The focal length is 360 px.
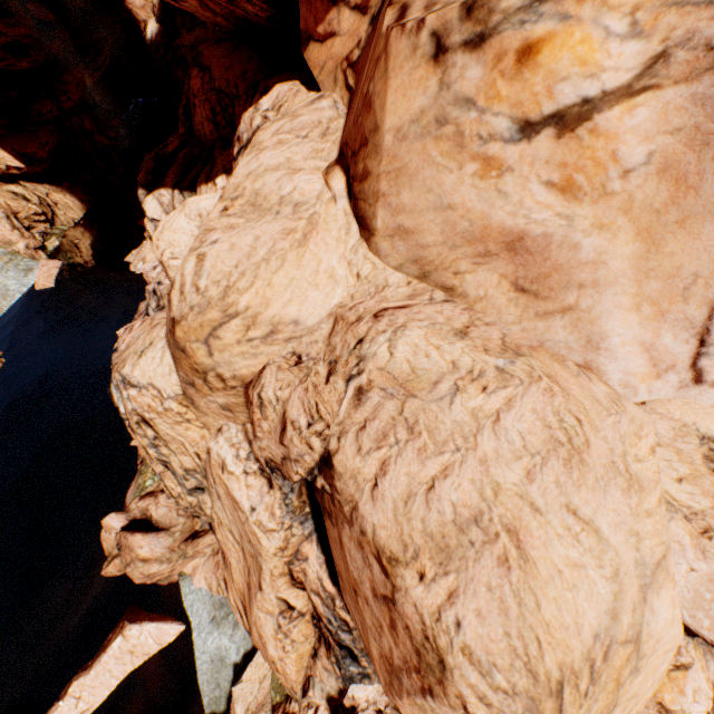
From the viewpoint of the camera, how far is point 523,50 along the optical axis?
13.5 feet

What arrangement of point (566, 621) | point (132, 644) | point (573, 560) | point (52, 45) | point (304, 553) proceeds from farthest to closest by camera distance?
1. point (52, 45)
2. point (132, 644)
3. point (304, 553)
4. point (573, 560)
5. point (566, 621)

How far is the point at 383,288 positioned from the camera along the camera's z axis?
577 centimetres

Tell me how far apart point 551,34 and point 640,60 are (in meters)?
0.99

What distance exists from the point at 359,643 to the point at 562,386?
6370mm

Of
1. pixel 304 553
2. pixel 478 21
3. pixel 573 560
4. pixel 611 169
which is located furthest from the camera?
pixel 304 553

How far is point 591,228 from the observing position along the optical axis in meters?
4.41

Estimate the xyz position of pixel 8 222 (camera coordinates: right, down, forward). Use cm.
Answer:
(-2597, -1001, 2659)

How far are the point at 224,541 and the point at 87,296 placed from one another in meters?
21.2

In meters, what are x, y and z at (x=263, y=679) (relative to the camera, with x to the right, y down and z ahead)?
(-2.33, 8.07, 8.92)

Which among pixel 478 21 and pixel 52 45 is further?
pixel 52 45

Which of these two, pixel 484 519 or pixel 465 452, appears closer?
pixel 484 519

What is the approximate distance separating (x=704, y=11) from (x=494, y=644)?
6.25 metres

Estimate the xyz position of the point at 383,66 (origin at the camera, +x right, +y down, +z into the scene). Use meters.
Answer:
(0.38, -4.27, 5.24)

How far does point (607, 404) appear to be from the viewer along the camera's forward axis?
152 inches

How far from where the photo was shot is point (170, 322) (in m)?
6.54

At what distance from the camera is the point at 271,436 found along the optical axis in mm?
5469

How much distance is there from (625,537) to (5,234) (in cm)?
3852

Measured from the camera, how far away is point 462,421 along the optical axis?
13.1 ft

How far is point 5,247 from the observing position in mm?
26625

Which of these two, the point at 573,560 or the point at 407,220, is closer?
the point at 573,560

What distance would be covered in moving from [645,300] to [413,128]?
150 inches

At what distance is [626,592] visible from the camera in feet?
10.4
